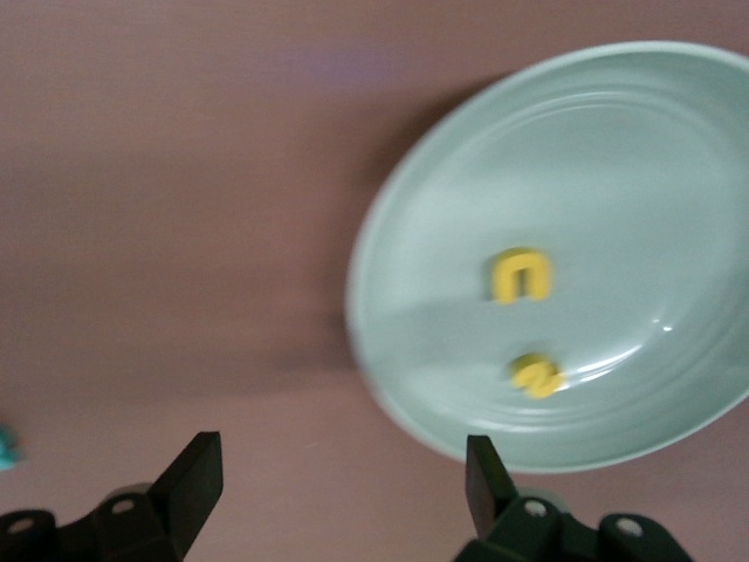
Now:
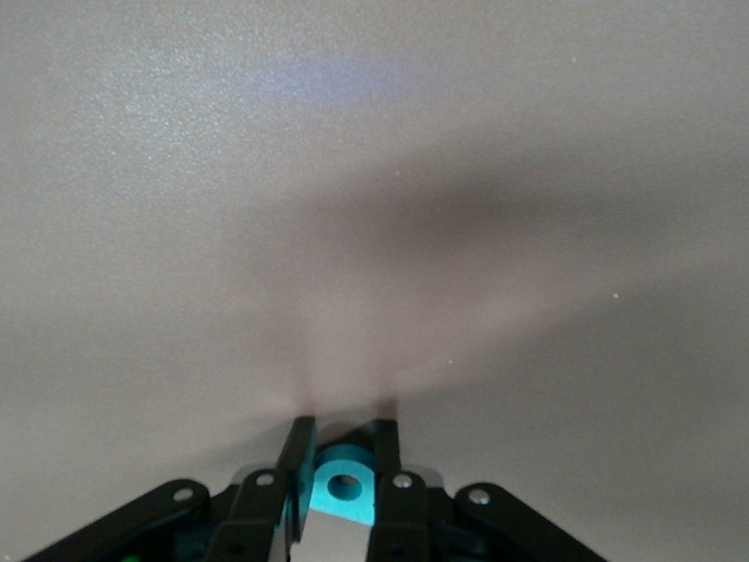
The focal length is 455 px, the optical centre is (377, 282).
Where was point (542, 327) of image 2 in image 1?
[78, 382]
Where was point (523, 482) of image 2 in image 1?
[86, 459]
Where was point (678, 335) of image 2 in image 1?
[163, 399]
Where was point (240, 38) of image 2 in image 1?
out of view
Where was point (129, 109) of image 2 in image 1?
out of view
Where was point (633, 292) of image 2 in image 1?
[131, 373]
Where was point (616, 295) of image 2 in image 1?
[120, 373]
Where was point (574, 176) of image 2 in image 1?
[80, 308]
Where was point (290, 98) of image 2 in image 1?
out of view
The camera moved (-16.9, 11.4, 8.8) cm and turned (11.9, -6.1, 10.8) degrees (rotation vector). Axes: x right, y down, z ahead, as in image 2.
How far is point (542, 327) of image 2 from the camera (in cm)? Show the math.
Match in image 1: (78, 382)
Lens distortion: small
With the camera's turn undone = (78, 382) rotated by (-11.9, 6.1, -10.8) degrees = (155, 530)
Parallax in x = 155 - 542 = -387 px
Pixels from centre = 155 - 377 = -222 px
Depth = (focal length * move right - pixels from centre * move ahead) / parallax = (455 * (-16.9) - (-222) * 8.8) / (-387) = (-7689.5 - (-1953.6)) / (-387) = -5735.9 / (-387) = 14.8 cm
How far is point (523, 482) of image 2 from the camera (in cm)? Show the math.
Match in image 1: (86, 459)
Lens distortion: small
With the camera's turn undone = (86, 459) rotated by (-11.9, 6.1, -10.8) degrees = (169, 617)
Parallax in x = 169 - 523 = -354 px
Pixels from centre = 169 - 377 = -208 px
Depth = (focal length * move right - pixels from centre * move ahead) / parallax = (455 * (-16.9) - (-208) * 8.8) / (-354) = (-7689.5 - (-1830.4)) / (-354) = -5859.1 / (-354) = 16.6 cm
